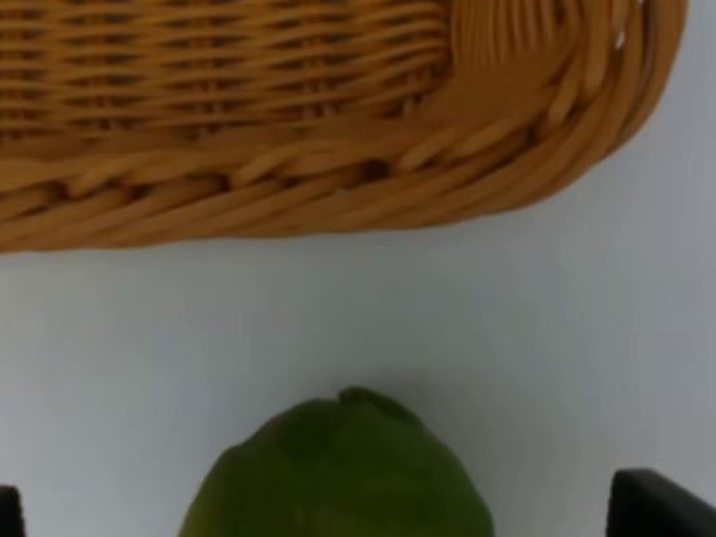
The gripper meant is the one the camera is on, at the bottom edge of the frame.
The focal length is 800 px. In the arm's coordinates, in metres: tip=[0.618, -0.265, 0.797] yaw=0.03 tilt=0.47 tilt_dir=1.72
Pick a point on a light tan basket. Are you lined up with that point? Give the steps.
Light tan basket: at (38, 119)
Going straight down, the gripper lands at: (320, 497)
Gap right in the image ≈ -0.070 m
Gap up in the image ≈ 0.086 m
Image right, in the arm's axes = (cos(yaw), sin(yaw)) = (cos(0.03), sin(0.03)) = (1.000, 0.030)
Image up, in the arm's axes = (-sin(yaw), cos(yaw)) = (-0.030, 1.000)
Move = gap right × image right + gap up × image up = -0.070 × (1.000, 0.030) + 0.086 × (-0.030, 1.000) = (-0.073, 0.084) m
Goal = tip + move = (0.618, -0.265) + (-0.073, 0.084) = (0.545, -0.181) m
Distance to move = √((-0.073)² + 0.084²) = 0.111 m
Lined up (within 0.02 m)? 0.111 ≥ 0.02, so no
